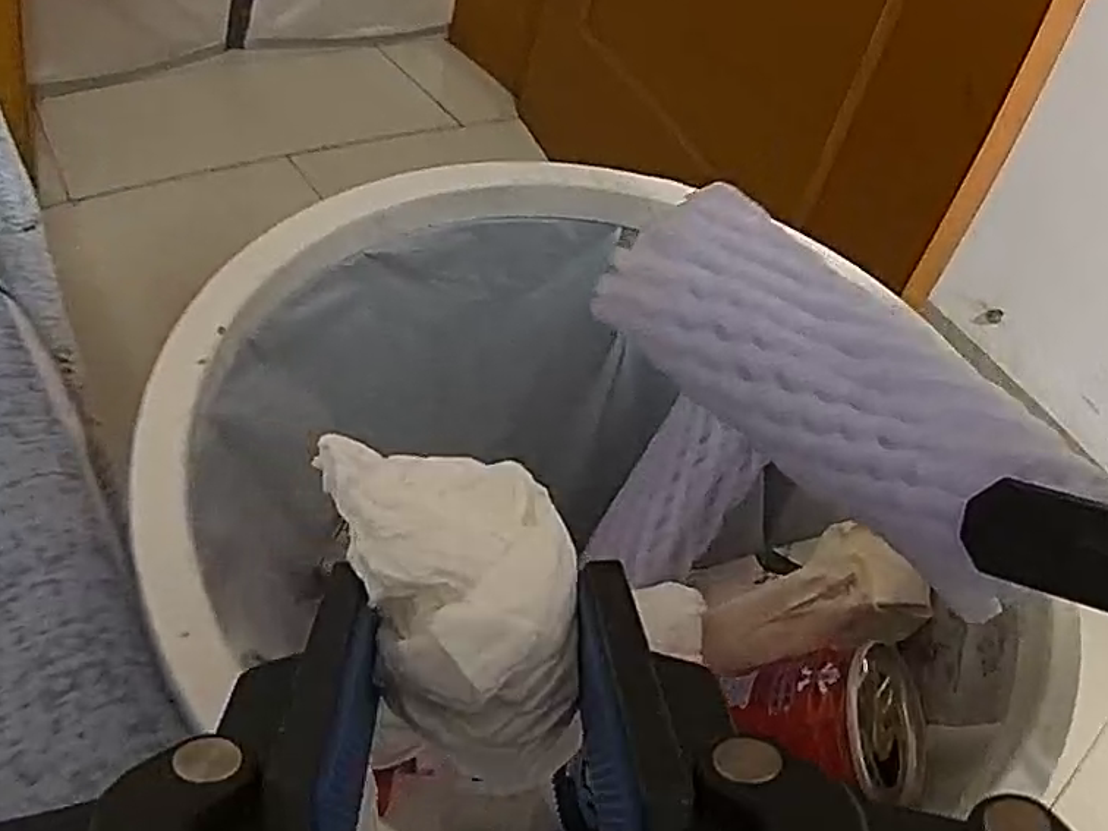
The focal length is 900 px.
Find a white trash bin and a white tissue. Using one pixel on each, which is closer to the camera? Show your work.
White trash bin: at (418, 309), depth ≈ 28.0 cm
White tissue: at (459, 547), depth ≈ 10.5 cm
Comparison: 10.5 < 28.0
Answer: white tissue
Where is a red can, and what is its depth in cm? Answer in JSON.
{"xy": [841, 713], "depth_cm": 18.5}
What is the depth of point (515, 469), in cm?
12.0
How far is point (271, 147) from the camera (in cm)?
121.2
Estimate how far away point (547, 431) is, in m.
0.319
